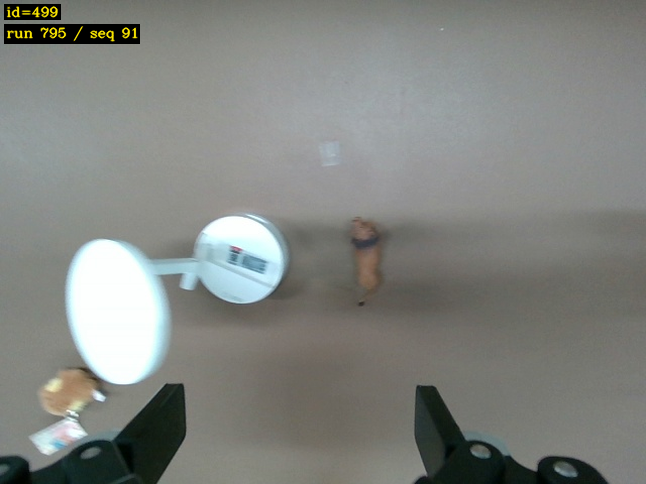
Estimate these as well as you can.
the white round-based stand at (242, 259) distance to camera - 51 cm
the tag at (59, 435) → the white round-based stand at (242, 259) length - 45 cm
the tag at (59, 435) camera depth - 63 cm
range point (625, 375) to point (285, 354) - 46 cm
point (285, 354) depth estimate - 56 cm
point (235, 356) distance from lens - 57 cm
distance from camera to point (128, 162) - 53 cm
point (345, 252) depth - 52 cm
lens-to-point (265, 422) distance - 59 cm
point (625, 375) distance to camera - 51 cm
